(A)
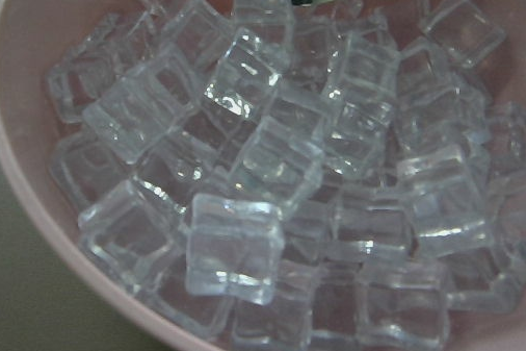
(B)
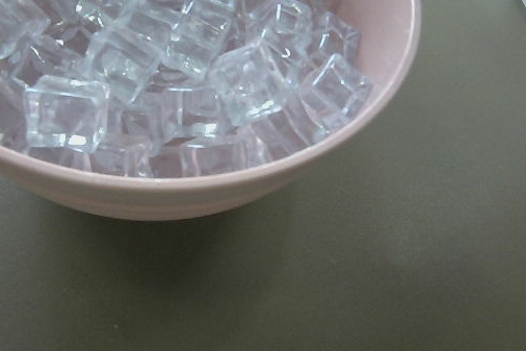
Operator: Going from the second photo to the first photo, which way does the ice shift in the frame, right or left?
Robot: right
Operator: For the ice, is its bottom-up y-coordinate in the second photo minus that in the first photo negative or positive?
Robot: positive
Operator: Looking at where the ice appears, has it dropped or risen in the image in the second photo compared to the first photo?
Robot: risen
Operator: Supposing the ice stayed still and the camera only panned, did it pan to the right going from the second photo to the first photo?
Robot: no
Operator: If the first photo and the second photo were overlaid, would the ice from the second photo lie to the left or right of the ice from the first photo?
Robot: left
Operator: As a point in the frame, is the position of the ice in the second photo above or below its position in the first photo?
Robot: above
